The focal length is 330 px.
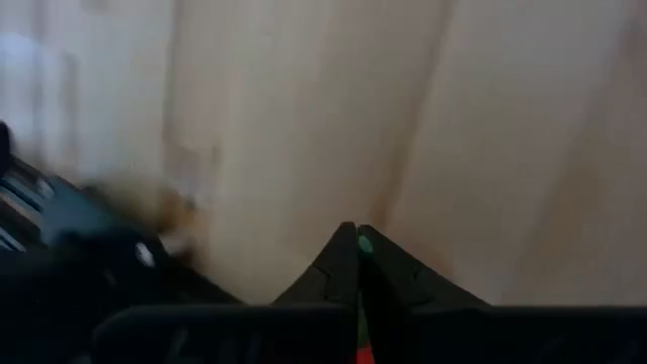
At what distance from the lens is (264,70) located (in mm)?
143

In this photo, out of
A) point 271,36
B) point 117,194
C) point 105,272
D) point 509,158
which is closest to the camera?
point 509,158

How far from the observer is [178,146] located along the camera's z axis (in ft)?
0.580

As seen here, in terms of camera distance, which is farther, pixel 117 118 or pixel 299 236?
pixel 117 118

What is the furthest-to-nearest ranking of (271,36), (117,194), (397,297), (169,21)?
(117,194) > (169,21) > (271,36) > (397,297)

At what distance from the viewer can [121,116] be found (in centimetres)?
19.7

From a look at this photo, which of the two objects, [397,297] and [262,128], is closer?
[397,297]

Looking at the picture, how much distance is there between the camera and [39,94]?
23.9 cm

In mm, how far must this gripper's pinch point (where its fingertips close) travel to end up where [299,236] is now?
45

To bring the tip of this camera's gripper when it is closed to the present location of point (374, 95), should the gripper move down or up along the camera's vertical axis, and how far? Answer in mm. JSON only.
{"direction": "up", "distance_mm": 52}

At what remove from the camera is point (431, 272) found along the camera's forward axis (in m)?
0.071

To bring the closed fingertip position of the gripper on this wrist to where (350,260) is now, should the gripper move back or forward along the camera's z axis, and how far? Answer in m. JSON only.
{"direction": "back", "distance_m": 0.032}

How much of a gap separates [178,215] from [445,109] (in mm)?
152

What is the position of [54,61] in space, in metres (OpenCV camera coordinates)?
(-0.187, -0.085, 0.223)

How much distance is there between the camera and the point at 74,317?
17.7 cm

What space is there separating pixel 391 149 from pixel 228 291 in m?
0.118

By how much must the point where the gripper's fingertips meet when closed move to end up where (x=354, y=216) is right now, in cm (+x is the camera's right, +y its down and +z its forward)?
(0.2, -0.6, 2.4)

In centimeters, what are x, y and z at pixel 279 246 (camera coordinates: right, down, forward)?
(-2.2, 2.9, 15.5)

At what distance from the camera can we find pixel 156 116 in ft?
0.597

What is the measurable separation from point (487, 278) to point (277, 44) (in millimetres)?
122

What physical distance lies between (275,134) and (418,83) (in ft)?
0.211

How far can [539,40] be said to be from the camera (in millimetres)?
96

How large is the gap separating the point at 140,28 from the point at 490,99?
180 millimetres

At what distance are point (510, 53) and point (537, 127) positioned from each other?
0.080ft

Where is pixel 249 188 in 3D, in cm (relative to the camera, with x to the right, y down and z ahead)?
(-3.7, 0.2, 15.8)

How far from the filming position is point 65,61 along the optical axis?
217 mm
